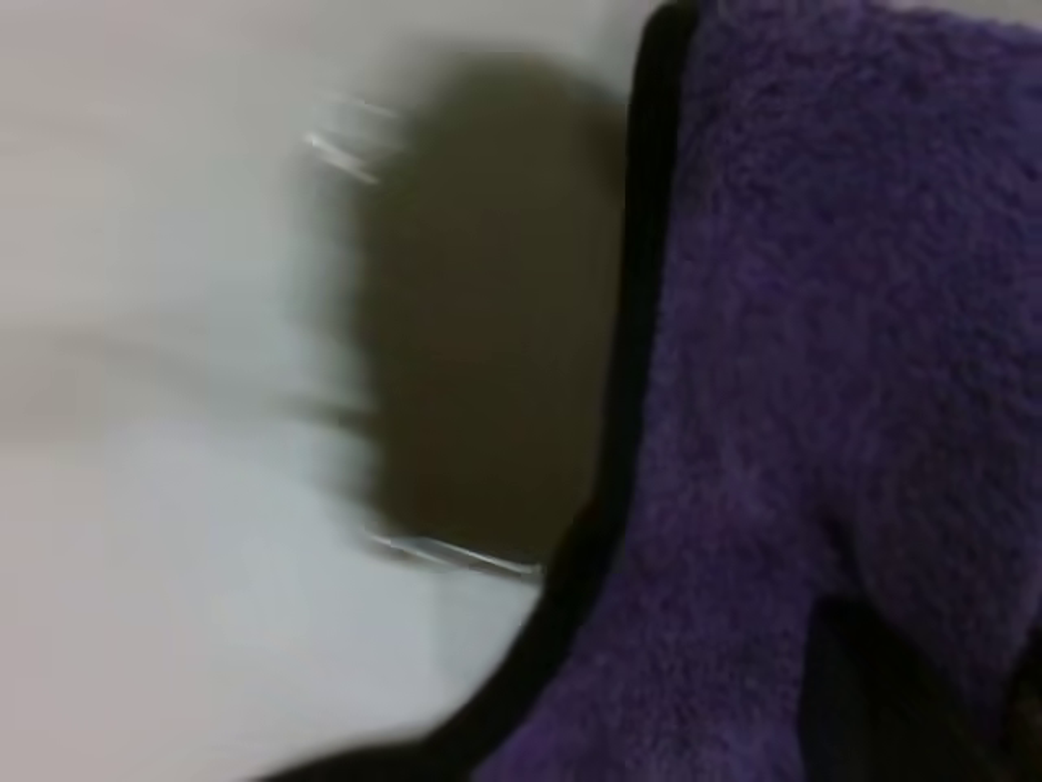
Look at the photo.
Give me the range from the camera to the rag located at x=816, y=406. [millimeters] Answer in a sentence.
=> From the lens, the rag located at x=816, y=406 is about 127 mm away.
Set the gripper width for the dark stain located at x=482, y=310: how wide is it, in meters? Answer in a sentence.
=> The dark stain located at x=482, y=310 has a width of 0.040 m.
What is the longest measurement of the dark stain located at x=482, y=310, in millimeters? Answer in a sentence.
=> Tip to tip, the dark stain located at x=482, y=310 measures about 75 mm.
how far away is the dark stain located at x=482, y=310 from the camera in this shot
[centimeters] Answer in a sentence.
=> The camera is separated from the dark stain located at x=482, y=310 by 15.1 cm.
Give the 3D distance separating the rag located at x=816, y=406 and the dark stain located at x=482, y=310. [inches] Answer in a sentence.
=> Going straight from the rag located at x=816, y=406 to the dark stain located at x=482, y=310 covers 2.0 in.
